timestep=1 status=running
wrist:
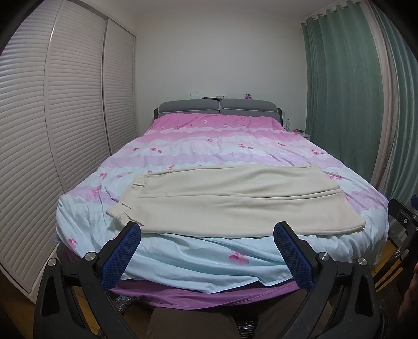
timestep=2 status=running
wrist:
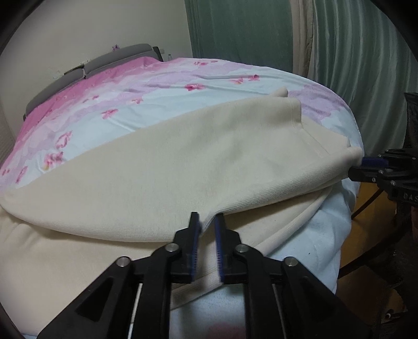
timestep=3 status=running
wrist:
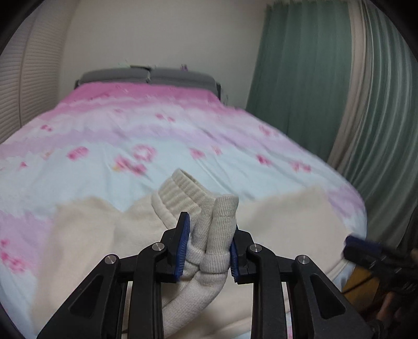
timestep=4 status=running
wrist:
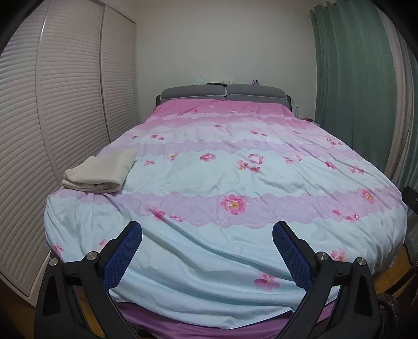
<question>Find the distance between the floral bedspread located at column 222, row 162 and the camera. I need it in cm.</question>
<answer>60.6</answer>
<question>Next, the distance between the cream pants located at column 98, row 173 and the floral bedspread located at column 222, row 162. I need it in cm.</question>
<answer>48.6</answer>
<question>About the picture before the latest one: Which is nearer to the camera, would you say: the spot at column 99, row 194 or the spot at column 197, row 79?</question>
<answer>spot at column 99, row 194</answer>
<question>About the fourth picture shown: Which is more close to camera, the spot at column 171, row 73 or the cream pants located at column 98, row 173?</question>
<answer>cream pants located at column 98, row 173</answer>
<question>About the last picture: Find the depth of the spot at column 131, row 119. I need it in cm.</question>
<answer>211.7</answer>
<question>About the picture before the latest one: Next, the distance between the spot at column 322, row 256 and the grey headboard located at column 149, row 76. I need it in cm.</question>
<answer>216.2</answer>
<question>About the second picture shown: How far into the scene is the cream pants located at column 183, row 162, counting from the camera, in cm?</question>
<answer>19.7</answer>
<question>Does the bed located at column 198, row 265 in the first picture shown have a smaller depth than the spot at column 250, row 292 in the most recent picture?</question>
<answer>Nope</answer>
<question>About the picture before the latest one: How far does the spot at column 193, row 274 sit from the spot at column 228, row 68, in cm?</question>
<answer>261.1</answer>
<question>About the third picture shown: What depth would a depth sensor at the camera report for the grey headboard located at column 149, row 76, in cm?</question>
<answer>158.5</answer>
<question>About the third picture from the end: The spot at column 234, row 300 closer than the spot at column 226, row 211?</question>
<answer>Yep</answer>
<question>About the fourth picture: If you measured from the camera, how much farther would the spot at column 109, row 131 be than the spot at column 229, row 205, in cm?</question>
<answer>115.1</answer>
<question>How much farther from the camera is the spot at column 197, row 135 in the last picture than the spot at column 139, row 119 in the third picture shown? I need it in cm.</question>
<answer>27.4</answer>
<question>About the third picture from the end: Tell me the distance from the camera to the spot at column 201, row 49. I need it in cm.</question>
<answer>168.9</answer>
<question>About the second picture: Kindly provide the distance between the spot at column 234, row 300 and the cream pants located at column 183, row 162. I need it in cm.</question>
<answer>16.0</answer>
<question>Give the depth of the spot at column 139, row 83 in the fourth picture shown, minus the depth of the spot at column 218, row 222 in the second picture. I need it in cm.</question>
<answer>201.1</answer>
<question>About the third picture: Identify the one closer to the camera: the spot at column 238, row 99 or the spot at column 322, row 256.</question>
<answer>spot at column 322, row 256</answer>
